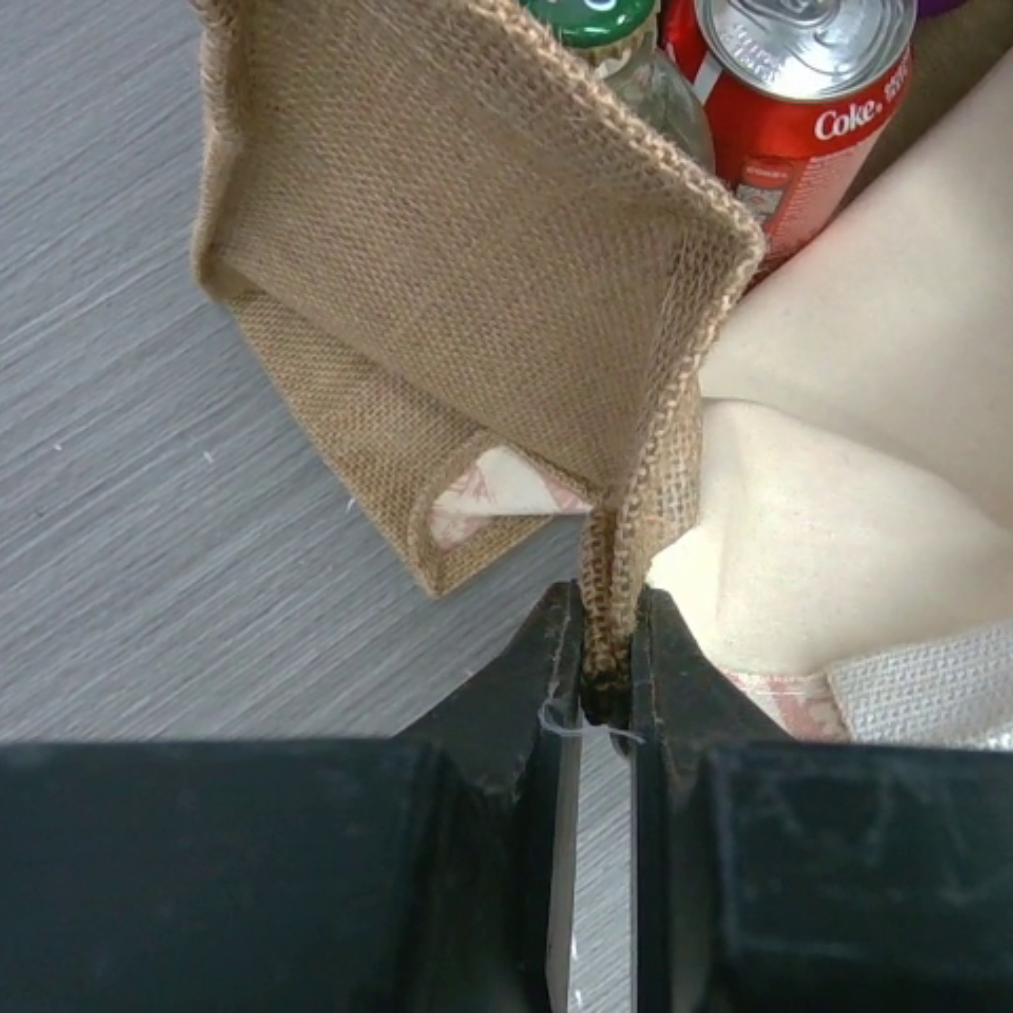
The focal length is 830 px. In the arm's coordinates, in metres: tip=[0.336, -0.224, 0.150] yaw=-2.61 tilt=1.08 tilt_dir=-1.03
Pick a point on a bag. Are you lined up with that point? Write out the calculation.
Bag: at (486, 275)
Going straight down, the gripper lands at: (599, 604)
Error right in the image ~ -0.020 m
Error up in the image ~ 0.055 m
Image right, in the arm's axes = (cos(yaw), sin(yaw)) = (cos(-2.61), sin(-2.61)) = (-0.862, -0.507)
Image up, in the arm's axes = (-sin(yaw), cos(yaw)) = (0.507, -0.862)
Move = error right * image right + error up * image up = -0.020 * (-0.862, -0.507) + 0.055 * (0.507, -0.862) = (0.045, -0.037) m
New position = tip + move = (0.336, -0.224) + (0.045, -0.037) = (0.381, -0.261) m
Length of the move = sqrt(0.045**2 + (-0.037)**2) = 0.058 m
Lined up (within 0.02 m)? 0.058 >= 0.02, so no
